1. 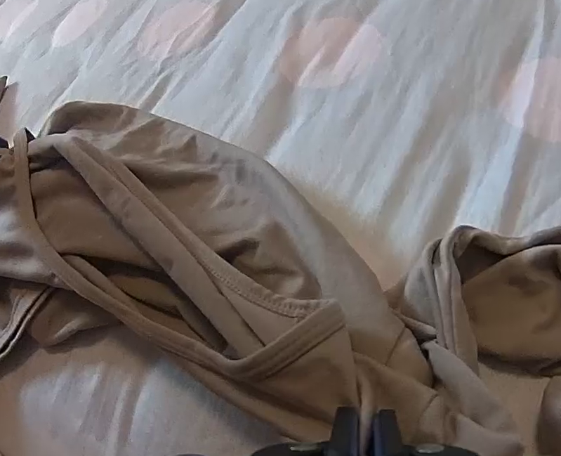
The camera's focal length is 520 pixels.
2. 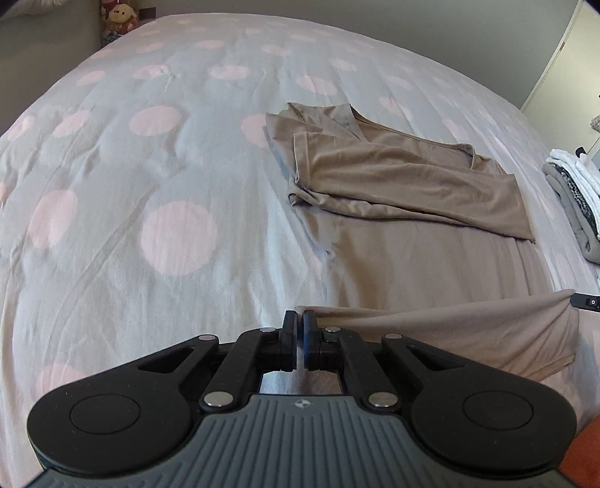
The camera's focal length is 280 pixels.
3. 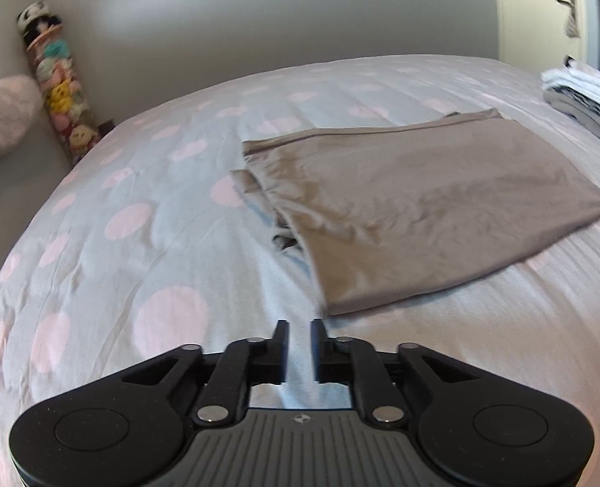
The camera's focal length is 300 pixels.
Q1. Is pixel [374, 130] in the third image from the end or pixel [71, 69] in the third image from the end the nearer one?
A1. Pixel [374, 130] in the third image from the end.

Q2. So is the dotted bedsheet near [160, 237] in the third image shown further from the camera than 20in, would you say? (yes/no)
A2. No.

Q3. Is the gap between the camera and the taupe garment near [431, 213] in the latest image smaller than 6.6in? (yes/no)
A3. No.

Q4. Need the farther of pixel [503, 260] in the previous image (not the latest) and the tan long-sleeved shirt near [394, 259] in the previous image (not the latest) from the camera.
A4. Pixel [503, 260] in the previous image (not the latest).

